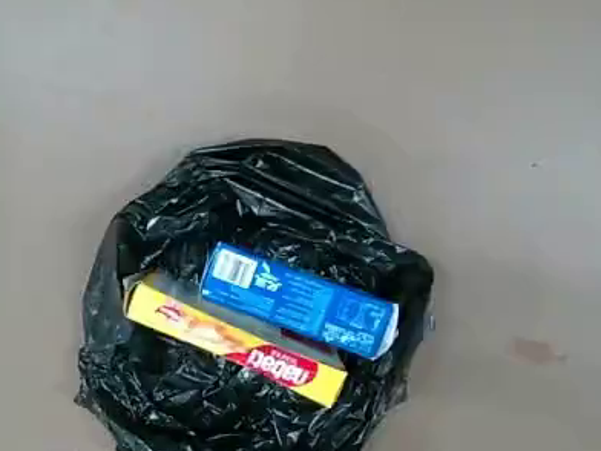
How far is pixel column 290, row 11 from me, looking through this camera? (Unit: inches) Reply in plain English.
Somewhere near 22.5 inches.

Estimate the camera's range to pixel column 189, row 241. (Unit: inches) Reply in plain English.
About 21.9 inches from the camera.

Can you tell how far pixel column 25, row 112 is from the camera? (Unit: inches) Reply in plain English.
22.4 inches from the camera.

Depth of pixel column 563, row 258 from the viewer? (Unit: inches) Reply in plain English.
Approximately 24.2 inches.

What's the camera's distance to pixel column 474, row 296? (Unit: inches) Reply in plain English.
It's roughly 24.2 inches from the lens.

